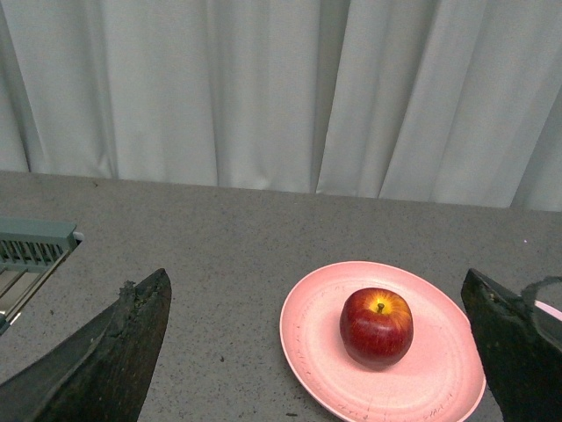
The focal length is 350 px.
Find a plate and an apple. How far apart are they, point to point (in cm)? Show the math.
Plate: pixel (435, 382), depth ≈ 37.3 cm
Apple: pixel (375, 320), depth ≈ 35.4 cm
Difference across the image ≈ 10.2 cm
Depth difference = 37.3 − 35.4 = 1.9 cm
Straight-line distance = √(difference across the image² + depth difference²) = √(10.2² + 1.9²) = 10.4 cm
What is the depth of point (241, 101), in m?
0.625
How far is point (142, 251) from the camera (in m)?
0.541
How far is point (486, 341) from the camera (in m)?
0.088
